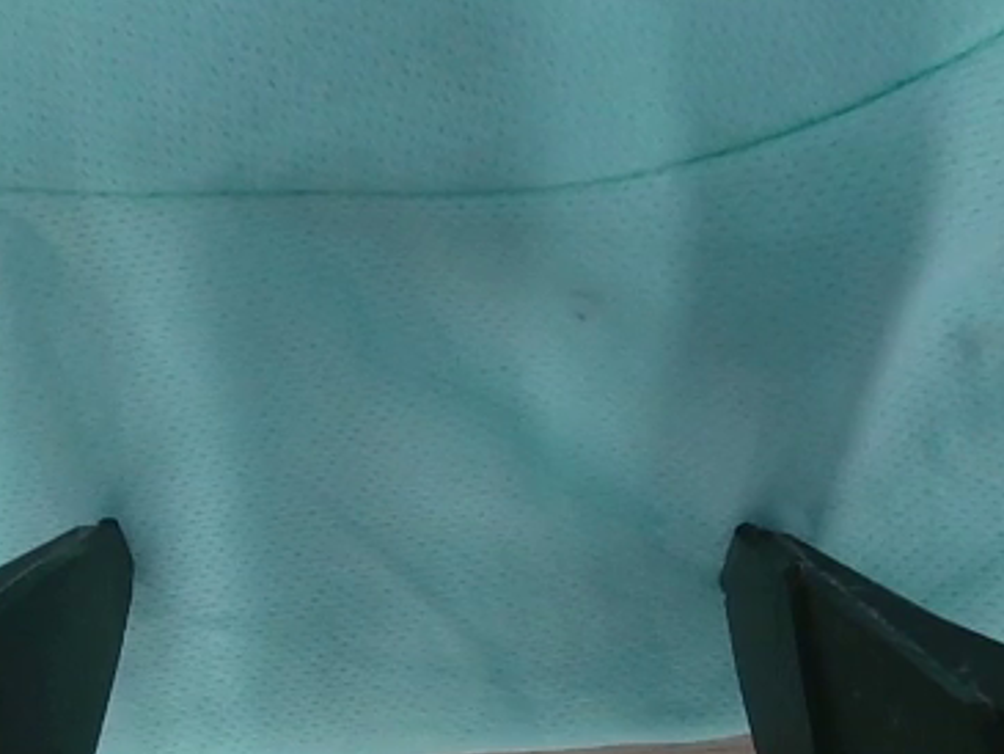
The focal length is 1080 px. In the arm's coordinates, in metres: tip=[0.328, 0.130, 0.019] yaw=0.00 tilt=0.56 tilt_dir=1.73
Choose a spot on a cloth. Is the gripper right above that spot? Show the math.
Cloth: pixel (427, 196)
Where the gripper would land: (426, 560)
Gap right in the image ~ 0.000 m
Gap up in the image ~ 0.050 m
Image right, in the arm's axes = (cos(yaw), sin(yaw)) = (cos(0.00), sin(0.00)) = (1.000, 0.000)
Image up, in the arm's axes = (-sin(yaw), cos(yaw)) = (0.000, 1.000)
Move = gap right * image right + gap up * image up = 0.000 * (1.000, 0.000) + 0.050 * (0.000, 1.000) = (0.000, 0.050) m
New position = tip + move = (0.328, 0.130) + (0.000, 0.050) = (0.328, 0.180) m
Length of the move = sqrt(0.000**2 + 0.050**2) = 0.050 m
Lined up (within 0.02 m)? 0.050 >= 0.02, so no
